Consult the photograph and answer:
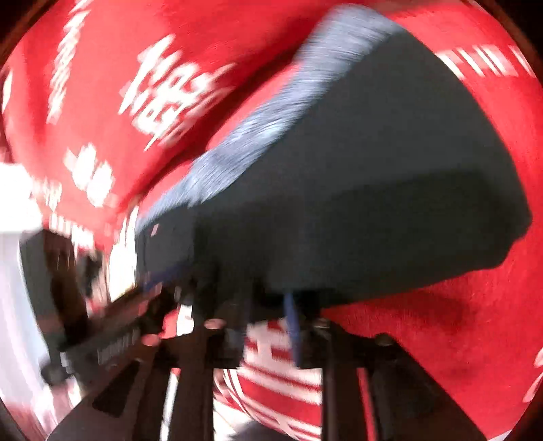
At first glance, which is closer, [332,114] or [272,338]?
[332,114]

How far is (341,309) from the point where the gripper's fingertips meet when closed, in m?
0.054

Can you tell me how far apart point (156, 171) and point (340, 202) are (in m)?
0.368

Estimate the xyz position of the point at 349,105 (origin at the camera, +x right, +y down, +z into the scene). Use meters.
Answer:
(0.051, -0.078, 0.106)

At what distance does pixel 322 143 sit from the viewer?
12.0cm

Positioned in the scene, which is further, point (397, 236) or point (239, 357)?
point (397, 236)

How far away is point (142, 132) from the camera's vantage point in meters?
0.242

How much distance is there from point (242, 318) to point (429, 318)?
0.113 meters

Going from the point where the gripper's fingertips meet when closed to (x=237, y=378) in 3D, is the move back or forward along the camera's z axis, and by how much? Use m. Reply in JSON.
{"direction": "forward", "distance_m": 0.079}

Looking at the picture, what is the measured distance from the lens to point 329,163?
0.116 metres

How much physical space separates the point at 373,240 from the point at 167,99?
0.258m

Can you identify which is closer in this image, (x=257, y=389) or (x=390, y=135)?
(x=390, y=135)

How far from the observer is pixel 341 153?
11.1 centimetres

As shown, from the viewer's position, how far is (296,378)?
15.9cm

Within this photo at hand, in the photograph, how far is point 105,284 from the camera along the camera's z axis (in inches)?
38.87

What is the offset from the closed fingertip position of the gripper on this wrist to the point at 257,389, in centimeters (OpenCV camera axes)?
(-1.2, 14.2, 5.8)

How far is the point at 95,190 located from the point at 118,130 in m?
0.255

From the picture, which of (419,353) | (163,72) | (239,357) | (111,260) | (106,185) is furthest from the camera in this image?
(111,260)

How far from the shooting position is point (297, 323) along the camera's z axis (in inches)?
3.12

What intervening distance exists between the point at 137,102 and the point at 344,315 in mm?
316

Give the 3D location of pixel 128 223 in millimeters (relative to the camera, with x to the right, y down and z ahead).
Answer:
(-446, -24, 569)

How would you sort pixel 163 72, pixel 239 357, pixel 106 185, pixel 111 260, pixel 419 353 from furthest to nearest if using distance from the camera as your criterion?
1. pixel 111 260
2. pixel 106 185
3. pixel 163 72
4. pixel 419 353
5. pixel 239 357

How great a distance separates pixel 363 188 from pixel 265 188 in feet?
0.235

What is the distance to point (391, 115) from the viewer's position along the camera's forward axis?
8.9cm

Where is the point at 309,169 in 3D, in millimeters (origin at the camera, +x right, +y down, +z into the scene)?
(26, -39, 125)

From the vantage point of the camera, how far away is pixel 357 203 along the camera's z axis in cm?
10.6

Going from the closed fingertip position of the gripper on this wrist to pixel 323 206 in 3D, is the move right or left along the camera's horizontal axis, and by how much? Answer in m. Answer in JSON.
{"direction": "right", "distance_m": 0.032}
